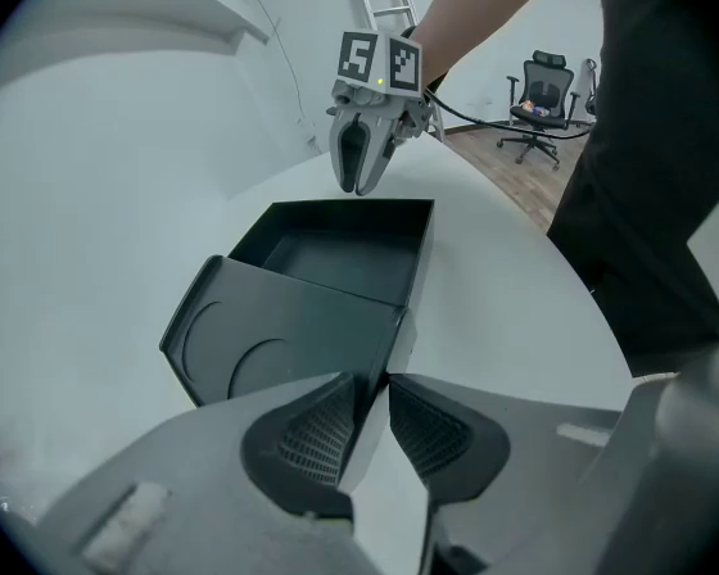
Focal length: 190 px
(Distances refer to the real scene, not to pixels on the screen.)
The segment joining point x=512, y=185 and point x=438, y=114 has a length of 86.6 centimeters.
The depth of point x=438, y=114 is 123.2 centimeters.
From point x=494, y=177 to point x=261, y=336 it is 178.5 centimeters.
In the depth comparison of point x=532, y=257 and point x=512, y=185, the closer one is point x=532, y=257.
Point x=261, y=336 has a depth from the camera of 13.9 centimeters.
